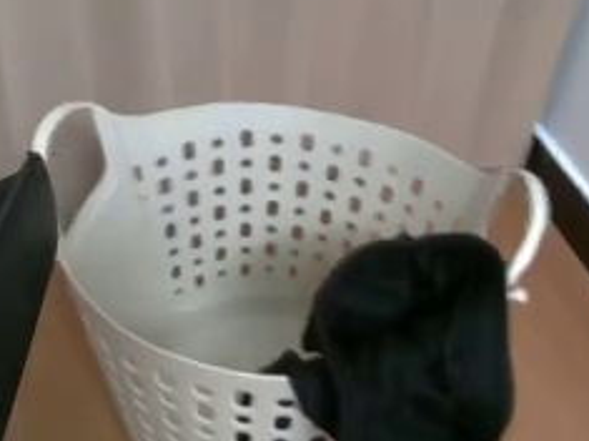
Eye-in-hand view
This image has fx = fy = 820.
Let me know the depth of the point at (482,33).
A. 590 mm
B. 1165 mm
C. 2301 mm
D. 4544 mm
B. 1165 mm
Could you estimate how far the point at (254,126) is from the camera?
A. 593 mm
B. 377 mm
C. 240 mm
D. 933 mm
D. 933 mm
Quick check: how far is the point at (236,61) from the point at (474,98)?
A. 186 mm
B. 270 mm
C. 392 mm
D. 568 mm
C. 392 mm
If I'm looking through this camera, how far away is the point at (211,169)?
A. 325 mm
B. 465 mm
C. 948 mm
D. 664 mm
C. 948 mm
